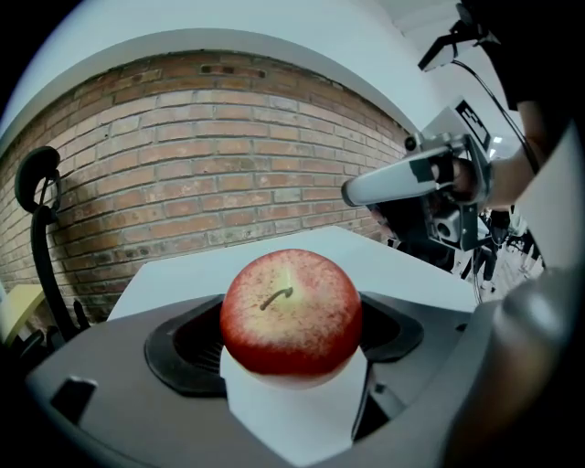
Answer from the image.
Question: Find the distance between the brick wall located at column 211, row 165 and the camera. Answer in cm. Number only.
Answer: 35.1

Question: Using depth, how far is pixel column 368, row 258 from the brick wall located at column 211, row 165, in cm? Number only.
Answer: 53.6

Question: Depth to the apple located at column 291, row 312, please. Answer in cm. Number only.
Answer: 7.0

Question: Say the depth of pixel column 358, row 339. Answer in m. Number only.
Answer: 0.072

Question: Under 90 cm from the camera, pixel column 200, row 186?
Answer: yes

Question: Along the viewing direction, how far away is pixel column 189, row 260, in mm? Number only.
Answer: 353

